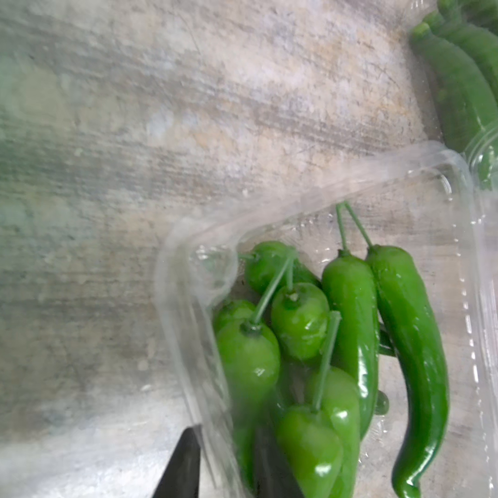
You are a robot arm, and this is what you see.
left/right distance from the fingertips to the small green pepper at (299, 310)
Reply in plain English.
The lateral offset of the small green pepper at (299, 310) from the gripper fingertips is 26 millimetres to the right.

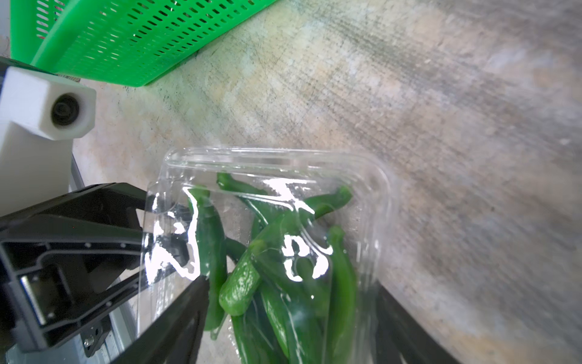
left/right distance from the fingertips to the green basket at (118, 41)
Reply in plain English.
The lateral offset of the green basket at (118, 41) from the gripper fingertips is 134 millimetres to the left.

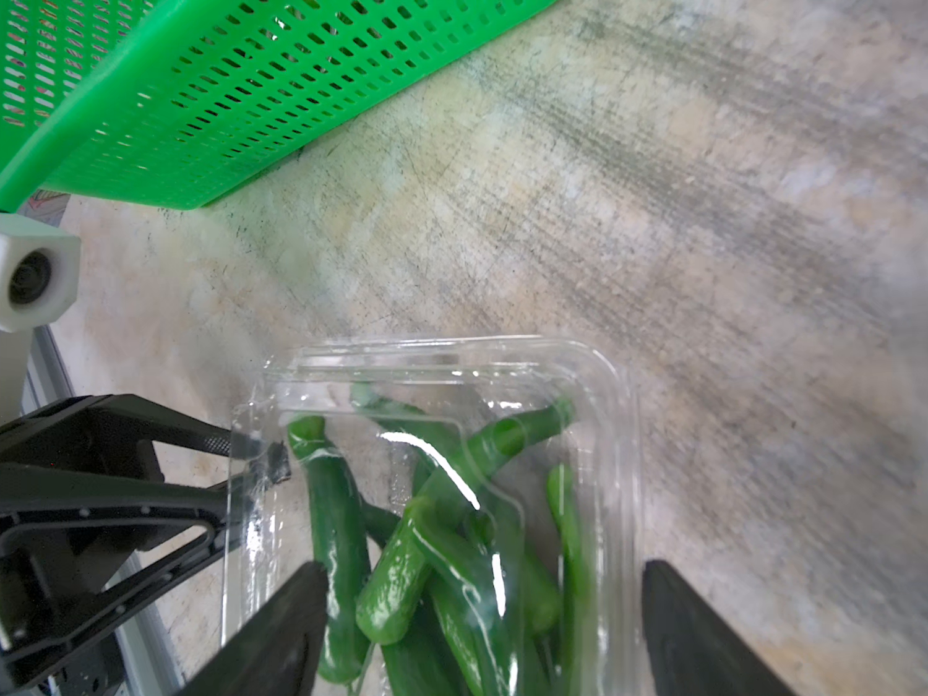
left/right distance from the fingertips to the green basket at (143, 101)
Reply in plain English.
The lateral offset of the green basket at (143, 101) from the gripper fingertips is 136 millimetres to the left.

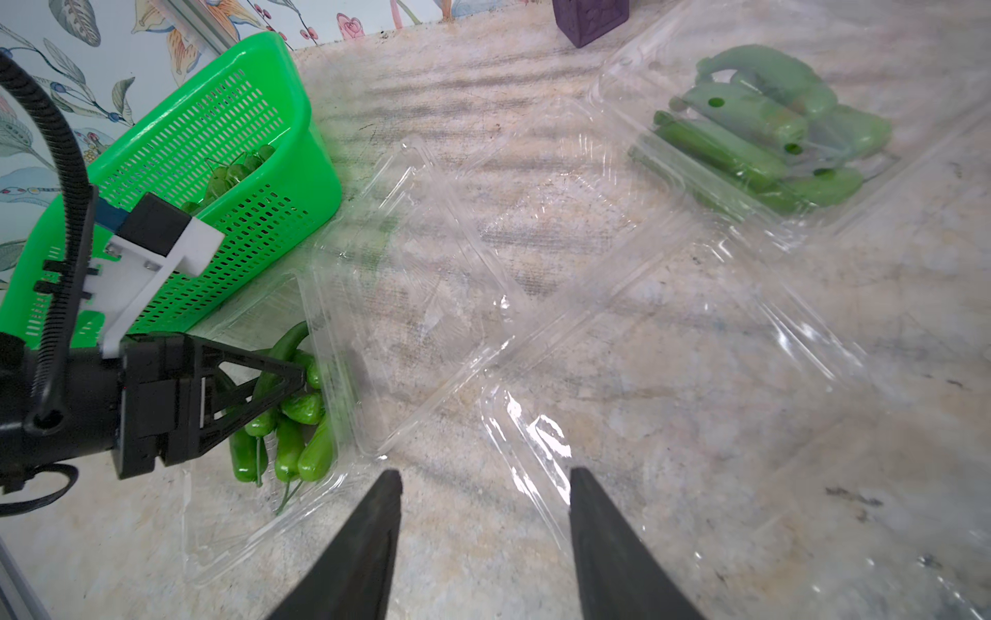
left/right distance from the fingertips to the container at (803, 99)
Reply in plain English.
The lateral offset of the container at (803, 99) from the gripper fingertips is 199 millimetres to the right.

